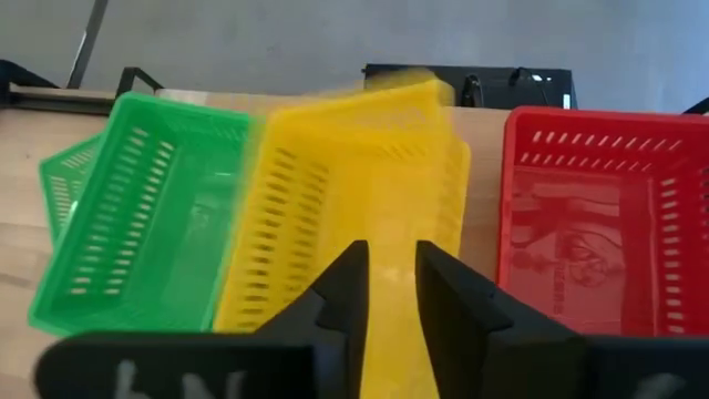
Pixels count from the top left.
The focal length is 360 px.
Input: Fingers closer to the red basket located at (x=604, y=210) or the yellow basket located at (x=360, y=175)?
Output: yellow basket
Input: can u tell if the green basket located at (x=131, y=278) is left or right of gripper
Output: left
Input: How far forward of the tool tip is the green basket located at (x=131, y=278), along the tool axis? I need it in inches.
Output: 4.8
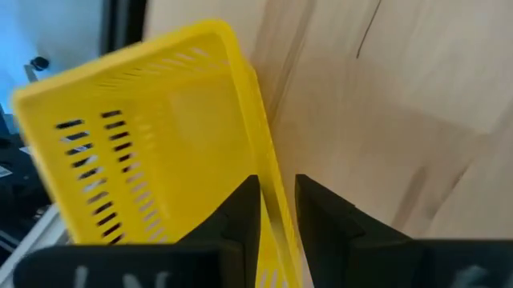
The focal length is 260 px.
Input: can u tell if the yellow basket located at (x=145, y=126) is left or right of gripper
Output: left
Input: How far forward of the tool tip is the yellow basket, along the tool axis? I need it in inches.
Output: 2.5
